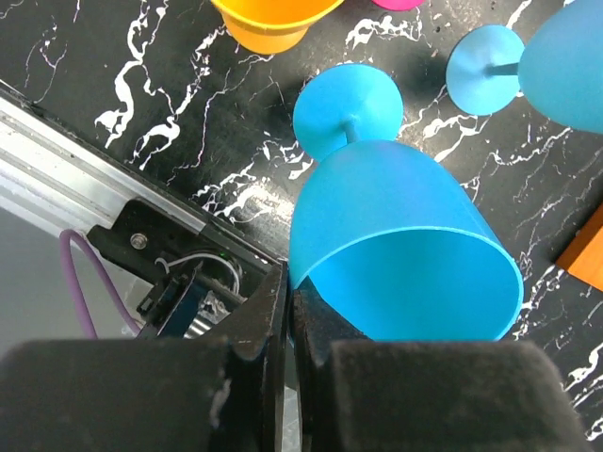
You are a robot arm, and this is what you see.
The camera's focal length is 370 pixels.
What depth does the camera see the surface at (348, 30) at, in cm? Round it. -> 30
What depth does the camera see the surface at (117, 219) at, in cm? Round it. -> 34
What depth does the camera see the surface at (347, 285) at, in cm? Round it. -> 18
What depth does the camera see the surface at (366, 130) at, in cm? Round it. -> 24
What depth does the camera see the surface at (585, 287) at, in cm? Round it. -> 42
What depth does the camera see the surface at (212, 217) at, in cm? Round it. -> 35
